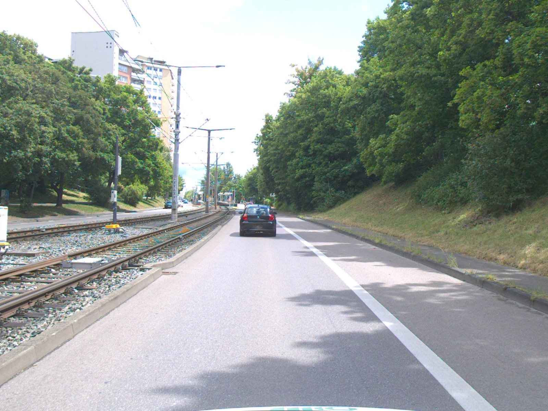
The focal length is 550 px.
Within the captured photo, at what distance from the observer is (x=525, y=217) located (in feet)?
54.7

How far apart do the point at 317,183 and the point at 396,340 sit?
177ft

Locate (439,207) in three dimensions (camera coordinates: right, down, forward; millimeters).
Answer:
(7975, 70, 26511)

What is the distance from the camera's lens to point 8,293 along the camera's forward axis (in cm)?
914

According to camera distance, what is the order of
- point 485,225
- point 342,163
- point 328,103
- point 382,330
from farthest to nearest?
point 328,103 → point 342,163 → point 485,225 → point 382,330

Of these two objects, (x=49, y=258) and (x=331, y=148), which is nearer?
(x=49, y=258)

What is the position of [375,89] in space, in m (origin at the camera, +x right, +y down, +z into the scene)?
(6.77, -7.37, 36.74)

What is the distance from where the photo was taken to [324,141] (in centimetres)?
6260

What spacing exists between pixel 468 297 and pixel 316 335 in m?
3.78

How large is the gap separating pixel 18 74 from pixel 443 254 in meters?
32.4

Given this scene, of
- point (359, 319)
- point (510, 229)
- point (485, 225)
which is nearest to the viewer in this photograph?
point (359, 319)

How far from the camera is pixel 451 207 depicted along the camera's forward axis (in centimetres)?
2493

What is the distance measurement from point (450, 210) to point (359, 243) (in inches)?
210

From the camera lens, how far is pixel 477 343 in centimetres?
624

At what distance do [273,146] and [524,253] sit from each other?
2384 inches

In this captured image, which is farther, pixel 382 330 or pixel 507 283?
pixel 507 283

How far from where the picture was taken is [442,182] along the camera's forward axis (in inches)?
1123

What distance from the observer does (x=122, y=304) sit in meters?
8.27

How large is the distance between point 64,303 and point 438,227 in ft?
51.8

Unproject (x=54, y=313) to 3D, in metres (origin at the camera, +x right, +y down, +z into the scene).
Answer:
(-3.02, 1.42, 7.68)

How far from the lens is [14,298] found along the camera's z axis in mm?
8658

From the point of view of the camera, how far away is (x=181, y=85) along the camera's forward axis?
132 feet

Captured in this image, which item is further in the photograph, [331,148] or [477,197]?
[331,148]
